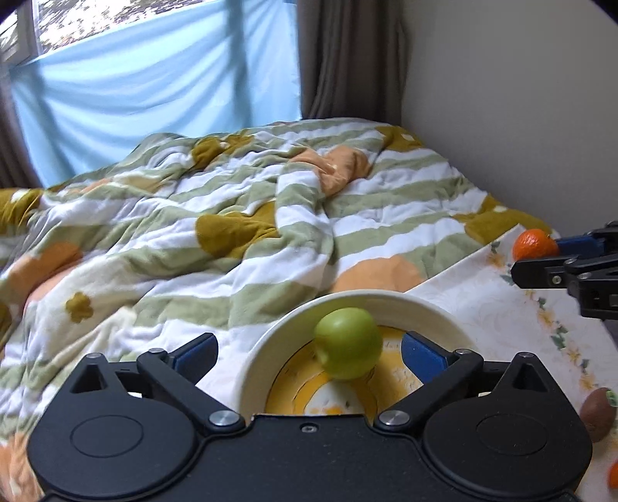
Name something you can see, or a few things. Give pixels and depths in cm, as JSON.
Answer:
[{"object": "bowl", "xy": [386, 299], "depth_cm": 22.5}, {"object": "green apple", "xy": [348, 344], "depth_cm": 18.4}]

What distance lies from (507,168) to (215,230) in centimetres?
86.0

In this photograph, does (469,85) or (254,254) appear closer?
(254,254)

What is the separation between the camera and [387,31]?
84.5cm

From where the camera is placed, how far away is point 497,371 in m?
0.083

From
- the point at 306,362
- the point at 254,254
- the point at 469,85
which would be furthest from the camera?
the point at 469,85

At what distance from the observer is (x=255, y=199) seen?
65.9 cm

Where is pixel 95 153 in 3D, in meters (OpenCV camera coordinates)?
(-0.957, -0.519, 0.950)

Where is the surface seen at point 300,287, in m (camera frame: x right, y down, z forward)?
(-0.013, 0.028, 0.435)

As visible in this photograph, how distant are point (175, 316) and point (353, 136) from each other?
2.583 feet

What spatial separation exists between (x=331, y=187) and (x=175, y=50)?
915mm

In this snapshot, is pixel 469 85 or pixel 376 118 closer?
pixel 469 85

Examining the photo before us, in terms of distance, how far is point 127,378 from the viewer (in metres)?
0.083

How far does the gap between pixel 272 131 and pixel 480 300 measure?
2.989 feet

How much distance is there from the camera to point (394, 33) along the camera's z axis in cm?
83.7

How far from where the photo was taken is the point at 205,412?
0.207 ft

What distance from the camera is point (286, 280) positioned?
0.435m

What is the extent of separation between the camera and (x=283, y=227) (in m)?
0.514
